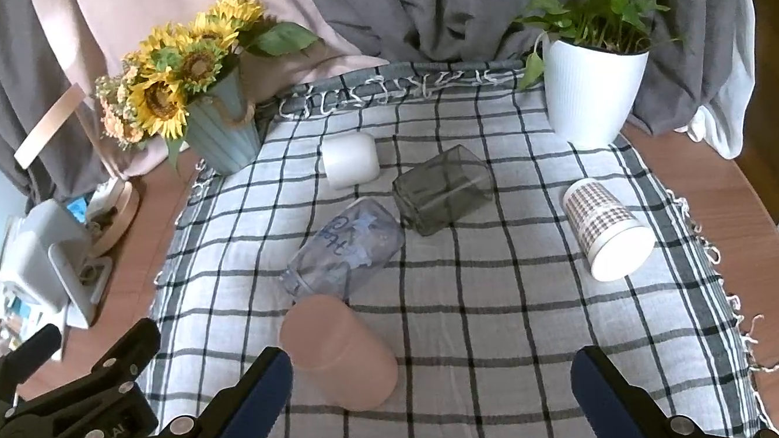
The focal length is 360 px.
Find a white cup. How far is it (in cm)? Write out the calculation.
Position in the image: (350, 160)
Endpoints: (322, 165), (377, 152)
Apparent span = √((377 − 322)² + (165 − 152)²) = 57 px
True span ≈ 6.8 cm
Distance = focal length × true span ÷ apparent span = 360 × 6.8 ÷ 57 = 42.9 cm
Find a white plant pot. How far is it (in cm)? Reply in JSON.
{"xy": [592, 93], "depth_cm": 37.6}
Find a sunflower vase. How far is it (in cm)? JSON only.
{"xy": [222, 134], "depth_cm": 45.7}
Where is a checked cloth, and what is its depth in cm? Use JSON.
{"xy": [484, 326], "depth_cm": 32.7}
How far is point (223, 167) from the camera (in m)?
0.509
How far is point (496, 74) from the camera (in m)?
0.546
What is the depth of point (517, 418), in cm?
27.4
